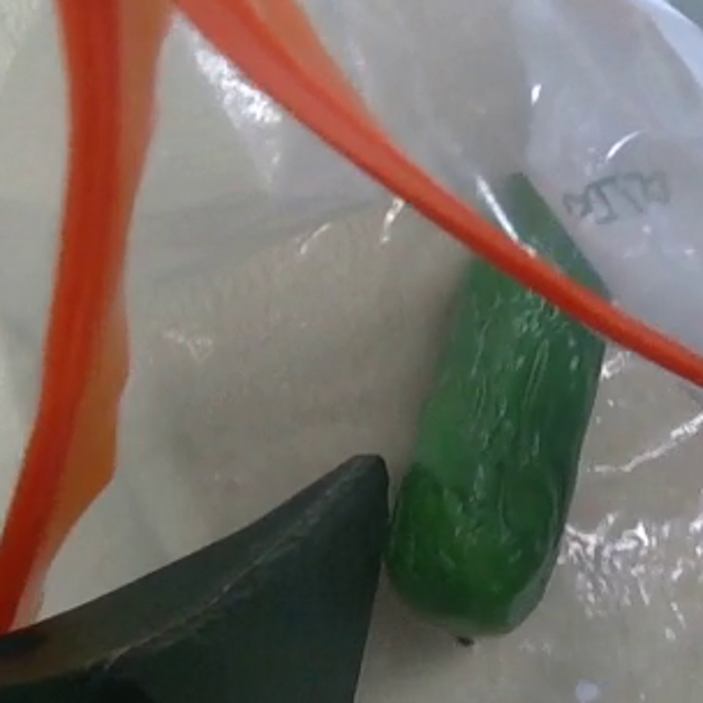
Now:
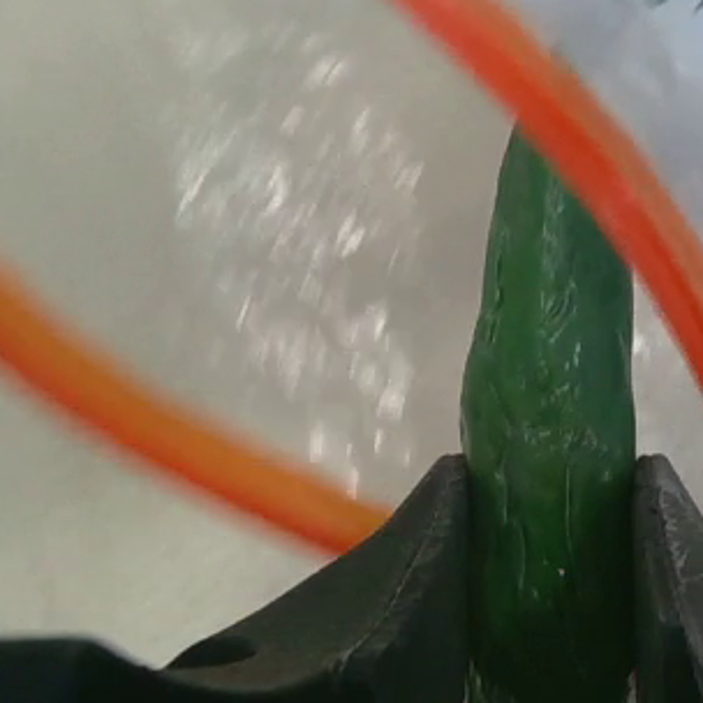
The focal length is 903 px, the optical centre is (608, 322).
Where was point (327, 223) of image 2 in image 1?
hidden
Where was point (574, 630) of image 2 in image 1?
moved
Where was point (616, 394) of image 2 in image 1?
moved
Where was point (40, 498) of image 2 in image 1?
out of view
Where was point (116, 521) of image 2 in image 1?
out of view
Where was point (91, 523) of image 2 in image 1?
out of view
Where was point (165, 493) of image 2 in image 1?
out of view
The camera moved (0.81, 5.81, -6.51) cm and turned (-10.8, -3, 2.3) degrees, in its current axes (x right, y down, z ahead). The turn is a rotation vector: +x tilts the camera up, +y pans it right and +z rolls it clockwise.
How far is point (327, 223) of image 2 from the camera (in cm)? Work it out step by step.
Match in image 1: hidden, so can't triangulate
Depth by eye ~ 22.1 cm
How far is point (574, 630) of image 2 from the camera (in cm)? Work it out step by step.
Match in image 1: it moved, so can't triangulate
Depth by eye ~ 12.3 cm
